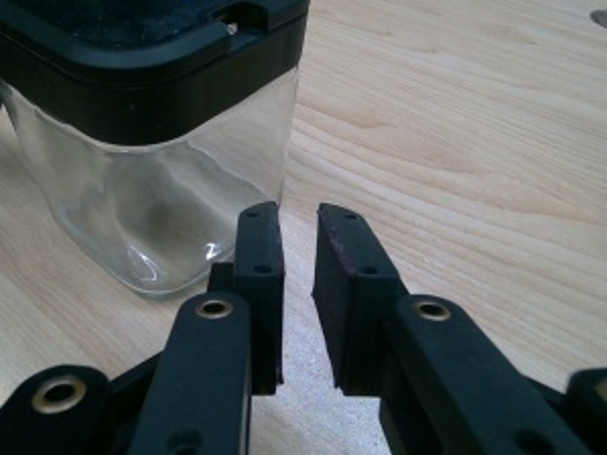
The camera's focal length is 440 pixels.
In the actual world, the jar @ x=157, y=212 is how far from the spot at x=45, y=248? -> Roughly 4.8 cm.
Tell me the distance from the viewpoint to the jar @ x=157, y=212. -> Roughly 14.2 cm.
Is the spot at x=561, y=163 in front of the spot at x=139, y=47, as seen from the camera? Answer yes or no. -> No.
Which is farther out, the spot at x=279, y=51 or the spot at x=45, y=248? -> The spot at x=45, y=248.
What's the distance to the spot at x=382, y=356 from the camera position? -> Roughly 7.9 cm.
